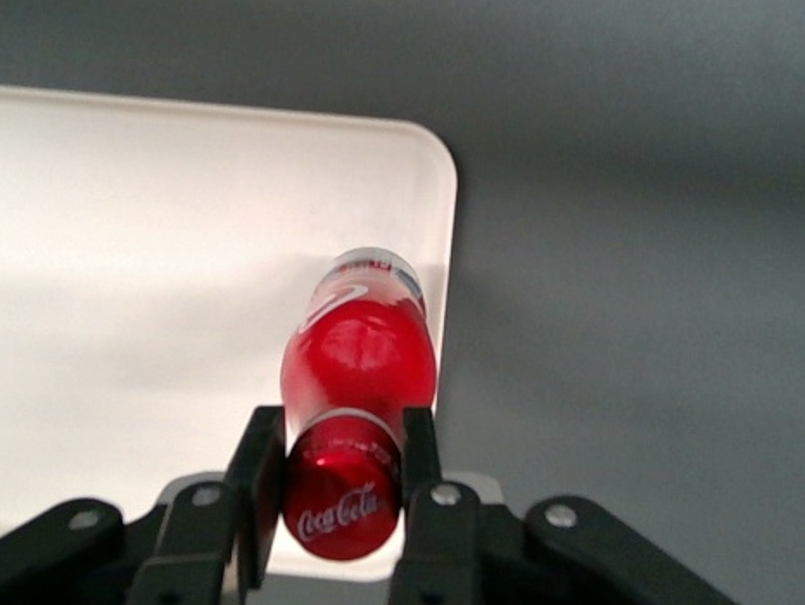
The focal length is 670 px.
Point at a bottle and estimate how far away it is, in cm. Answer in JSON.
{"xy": [358, 356], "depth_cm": 17.3}
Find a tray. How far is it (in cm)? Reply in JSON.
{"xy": [66, 282], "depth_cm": 39.0}
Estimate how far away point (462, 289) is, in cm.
39.1
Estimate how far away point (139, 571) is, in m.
0.086
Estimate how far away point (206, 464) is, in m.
0.392
